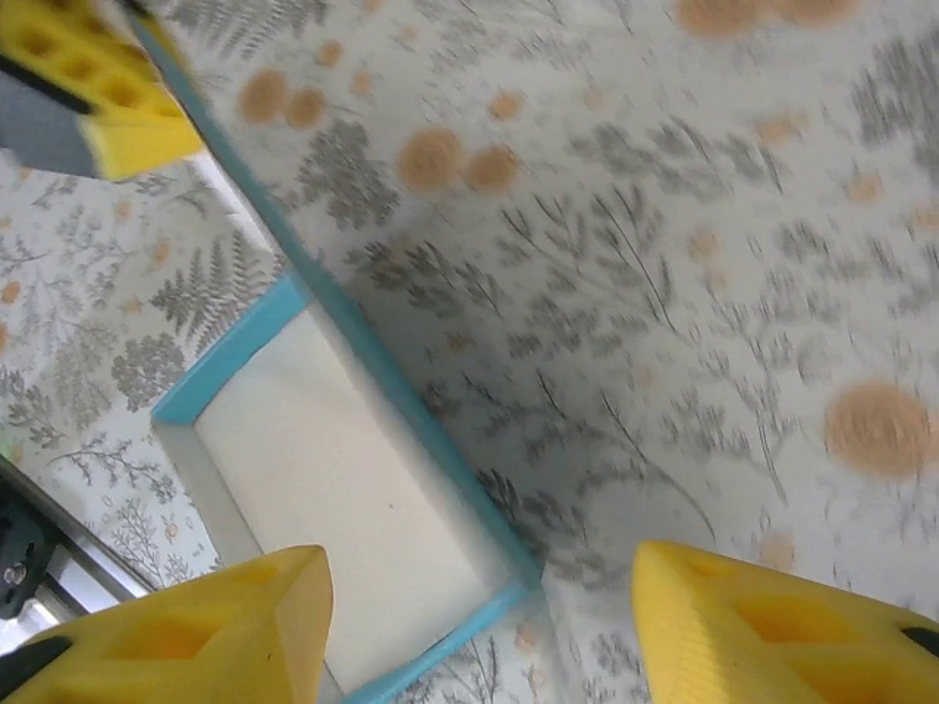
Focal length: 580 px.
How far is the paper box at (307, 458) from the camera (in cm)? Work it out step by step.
Real span ≈ 20.5 cm
Endpoints: (224, 337), (444, 656)
Apparent span = √((444 - 224)² + (656 - 337)²) = 388 px
Depth = focal length · real span / apparent span = 580 · 20.5 / 388 = 30.6 cm
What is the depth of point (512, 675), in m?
0.270
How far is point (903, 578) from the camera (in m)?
0.221
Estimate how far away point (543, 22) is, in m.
0.319
